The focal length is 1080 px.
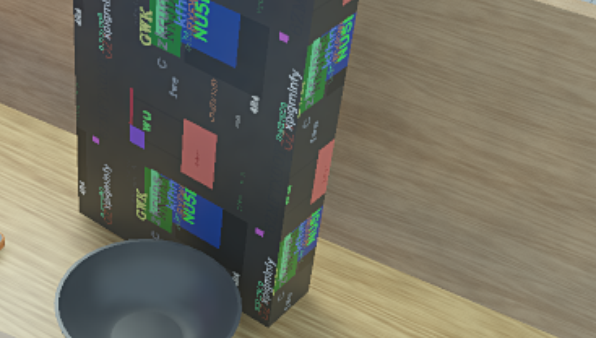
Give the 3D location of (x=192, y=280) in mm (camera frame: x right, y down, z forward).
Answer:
(-82, 87, 847)

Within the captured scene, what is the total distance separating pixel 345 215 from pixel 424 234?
3.02 inches

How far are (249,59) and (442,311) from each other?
28.8 cm

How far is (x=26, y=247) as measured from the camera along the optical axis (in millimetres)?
888

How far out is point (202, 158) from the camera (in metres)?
0.800

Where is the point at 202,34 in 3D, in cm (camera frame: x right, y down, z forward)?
(-6.5, -9.1, 74.1)

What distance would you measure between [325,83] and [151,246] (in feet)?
0.683

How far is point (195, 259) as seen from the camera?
0.844 meters

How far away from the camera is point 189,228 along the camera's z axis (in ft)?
2.784

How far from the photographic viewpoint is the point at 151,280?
851 millimetres

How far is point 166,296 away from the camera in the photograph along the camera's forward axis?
33.40 inches

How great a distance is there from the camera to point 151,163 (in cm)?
83.8

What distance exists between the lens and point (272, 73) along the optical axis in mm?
720
